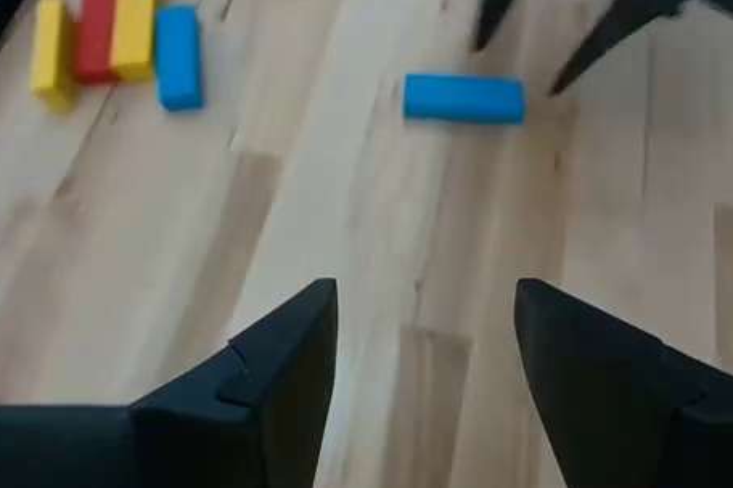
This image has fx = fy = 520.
**Question:** To tow the red block at pixel <94, 73> closer to the centre of the photo, which side of it should the rope be tied to, left or right?
**Answer:** right

**Question:** Which side of the image is free of the longer yellow bar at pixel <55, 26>, left or right?
**Answer:** right

